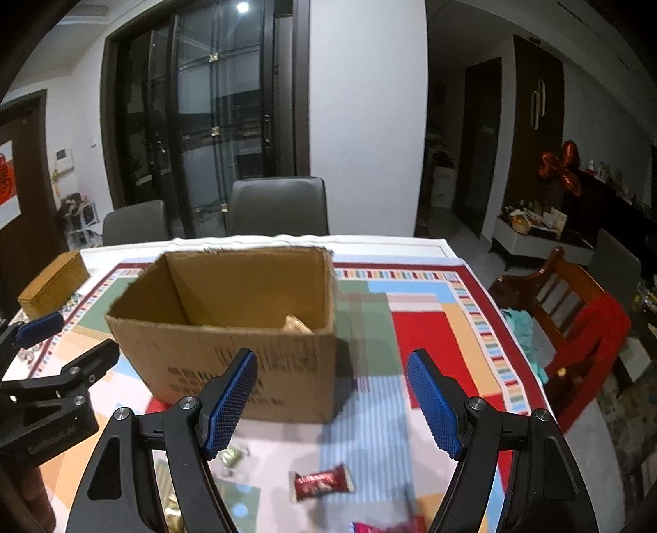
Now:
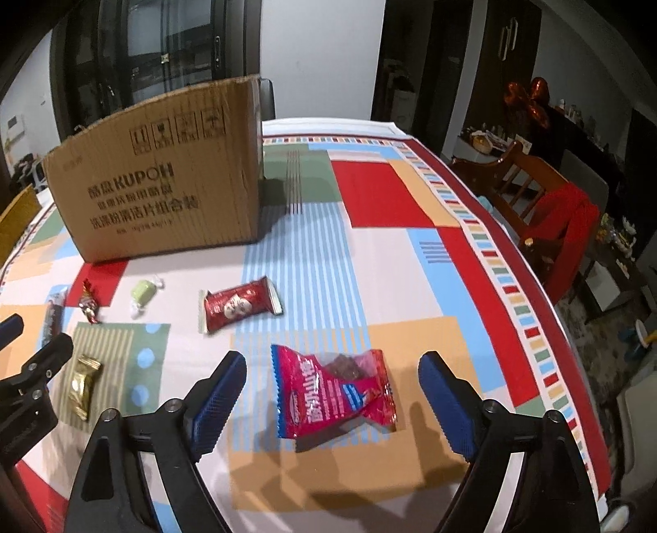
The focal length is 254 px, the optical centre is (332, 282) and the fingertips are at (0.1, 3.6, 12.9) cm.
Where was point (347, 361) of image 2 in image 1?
[401, 527]
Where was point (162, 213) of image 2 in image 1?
[248, 402]
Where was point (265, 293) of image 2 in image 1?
[343, 480]
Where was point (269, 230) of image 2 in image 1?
[340, 409]
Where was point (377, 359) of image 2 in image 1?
[420, 523]
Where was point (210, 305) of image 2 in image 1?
[299, 486]
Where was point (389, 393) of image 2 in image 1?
out of view
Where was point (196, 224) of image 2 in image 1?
[279, 412]
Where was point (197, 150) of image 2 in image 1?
[288, 377]
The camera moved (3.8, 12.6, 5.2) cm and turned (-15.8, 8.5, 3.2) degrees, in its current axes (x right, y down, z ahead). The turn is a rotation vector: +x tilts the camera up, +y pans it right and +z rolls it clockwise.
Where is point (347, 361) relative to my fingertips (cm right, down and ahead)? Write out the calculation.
In image 1: (401, 527)
Lens distortion: too large to triangulate
Depth by eye: about 14.5 cm
Right of the camera: about 0.9 cm
Down from the camera: about 4.7 cm
From the fingertips = (right, down, depth) - fingertips = (0.9, 4.7, 14.5) - (0.1, 3.6, 12.9) = (0.8, 1.1, 1.6) cm
Would the fingertips close on that exact spot? maybe
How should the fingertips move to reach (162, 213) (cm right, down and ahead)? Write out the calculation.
In image 1: (248, 402)
Lens distortion: too large to triangulate
Depth by eye: about 18.6 cm
Right of the camera: about -15.3 cm
Down from the camera: about -6.2 cm
From the fingertips = (right, down, depth) - fingertips = (-15.3, -6.2, 18.6) - (0.1, 3.6, 12.9) = (-15.4, -9.8, 5.7) cm
Would the fingertips close on that exact spot? no
